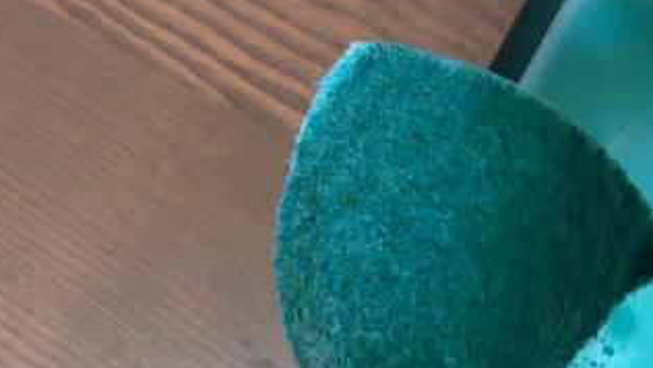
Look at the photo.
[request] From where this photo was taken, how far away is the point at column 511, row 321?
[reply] 7.1 centimeters.
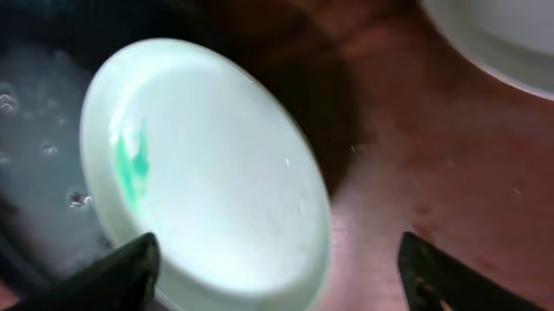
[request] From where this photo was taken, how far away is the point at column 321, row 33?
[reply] 15.0 centimeters.
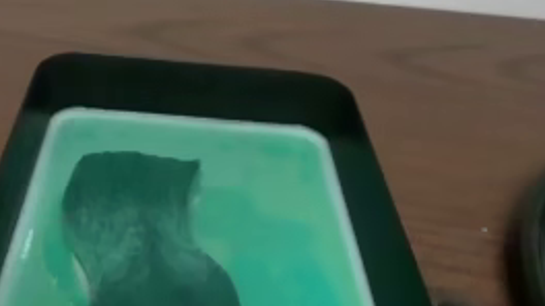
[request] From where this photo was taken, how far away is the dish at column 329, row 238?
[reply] 35.6 centimeters.
